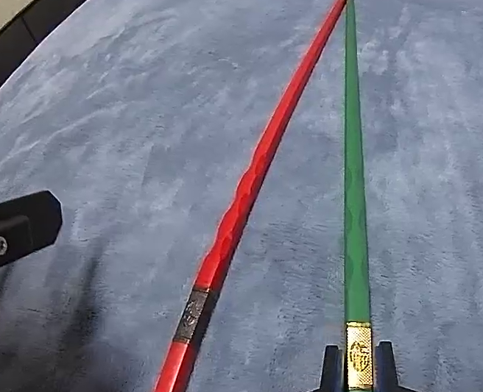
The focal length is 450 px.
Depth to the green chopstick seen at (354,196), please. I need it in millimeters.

About 155 millimeters

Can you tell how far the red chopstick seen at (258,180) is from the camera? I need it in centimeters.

About 17.5 centimeters

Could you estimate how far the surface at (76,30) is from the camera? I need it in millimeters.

About 375 millimeters

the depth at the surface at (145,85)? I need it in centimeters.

About 25.7 centimeters

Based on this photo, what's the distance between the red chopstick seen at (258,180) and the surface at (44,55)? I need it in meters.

About 0.293 meters

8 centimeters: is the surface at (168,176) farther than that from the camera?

Yes

